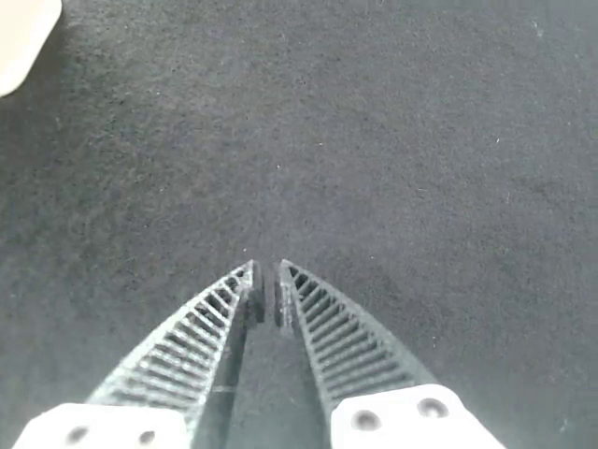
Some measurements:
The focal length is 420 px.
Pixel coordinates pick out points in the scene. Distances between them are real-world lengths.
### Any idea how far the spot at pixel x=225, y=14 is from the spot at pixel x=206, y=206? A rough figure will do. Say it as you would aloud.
Eleven centimetres.

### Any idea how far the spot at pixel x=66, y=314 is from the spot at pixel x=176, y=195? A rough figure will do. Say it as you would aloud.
Six centimetres.

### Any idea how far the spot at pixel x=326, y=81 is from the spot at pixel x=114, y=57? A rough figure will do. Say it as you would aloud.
Ten centimetres.

